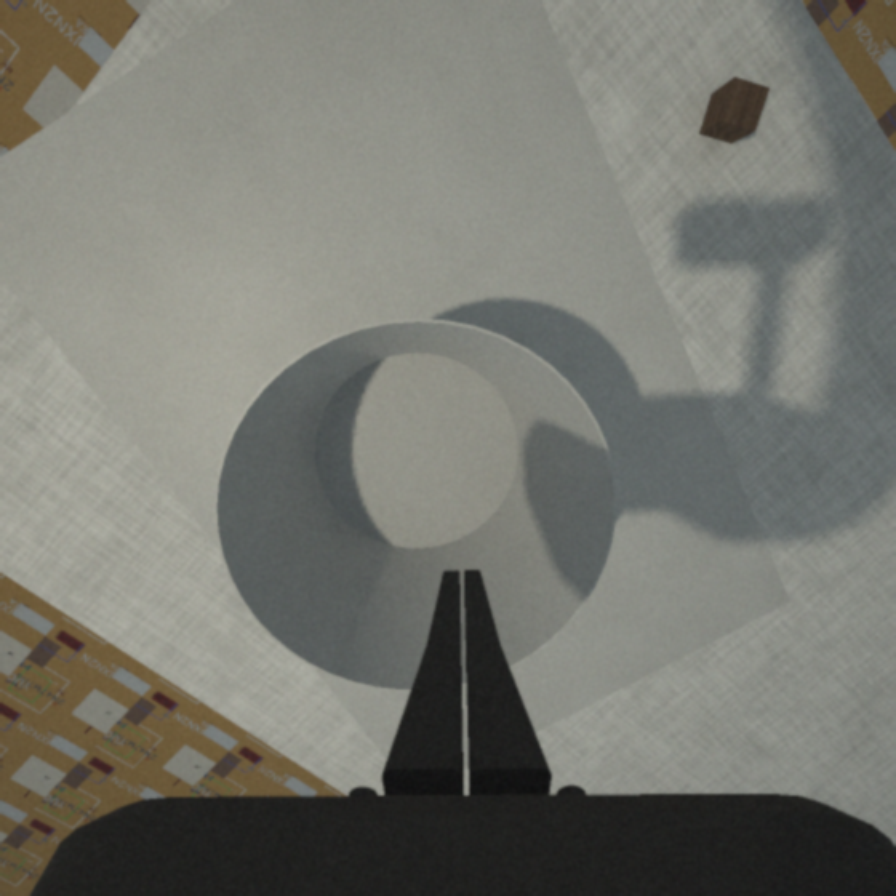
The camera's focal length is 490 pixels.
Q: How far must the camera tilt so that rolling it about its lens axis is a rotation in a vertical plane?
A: about 74 deg
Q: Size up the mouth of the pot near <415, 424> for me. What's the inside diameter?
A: about 8 inches
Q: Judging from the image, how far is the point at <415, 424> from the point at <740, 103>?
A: about 11 inches
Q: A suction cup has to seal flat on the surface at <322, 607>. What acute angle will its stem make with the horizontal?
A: about 10 deg
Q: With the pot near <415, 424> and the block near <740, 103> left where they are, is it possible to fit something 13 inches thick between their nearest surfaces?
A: no
